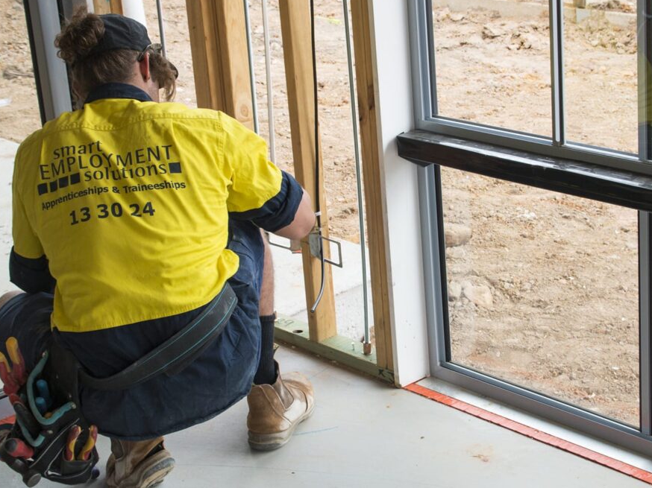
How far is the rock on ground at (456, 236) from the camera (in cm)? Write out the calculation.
Edges: (444, 235), (471, 235)
True size: about 8.6 cm
Size in pixels = 471 - 444 = 27 px
Focal length: about 910 px
Distance = focal length * true size / size in pixels = 910 * 8.6 / 27 = 289.9 cm
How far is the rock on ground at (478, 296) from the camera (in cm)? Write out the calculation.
Edges: (463, 295), (492, 295)
True size: about 8.9 cm
Size in pixels = 492 - 463 = 29 px
Distance = focal length * true size / size in pixels = 910 * 8.9 / 29 = 279.3 cm
